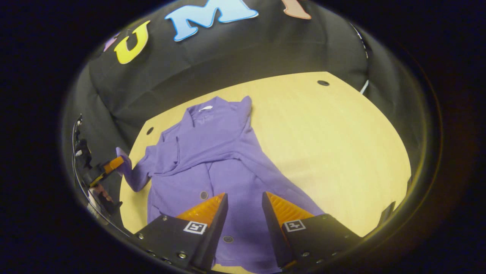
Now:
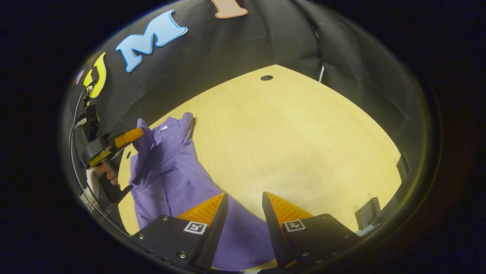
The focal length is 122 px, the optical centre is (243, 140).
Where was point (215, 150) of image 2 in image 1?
[285, 143]
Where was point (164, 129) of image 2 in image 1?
[208, 109]
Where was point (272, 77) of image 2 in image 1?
[328, 83]
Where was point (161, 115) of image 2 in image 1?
[201, 94]
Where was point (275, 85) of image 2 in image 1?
[330, 91]
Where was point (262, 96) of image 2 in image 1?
[324, 100]
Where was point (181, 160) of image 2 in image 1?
[243, 148]
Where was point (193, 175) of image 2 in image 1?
[264, 169]
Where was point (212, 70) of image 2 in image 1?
[270, 61]
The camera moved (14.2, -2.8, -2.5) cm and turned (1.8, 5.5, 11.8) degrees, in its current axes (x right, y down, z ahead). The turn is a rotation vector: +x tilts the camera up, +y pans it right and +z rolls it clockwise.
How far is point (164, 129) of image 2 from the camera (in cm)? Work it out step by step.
Match in image 1: (208, 109)
Lens distortion: too large to triangulate
Estimated depth: about 44.2 cm
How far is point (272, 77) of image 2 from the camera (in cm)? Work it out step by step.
Match in image 1: (328, 83)
Lens distortion: too large to triangulate
Estimated depth: about 44.9 cm
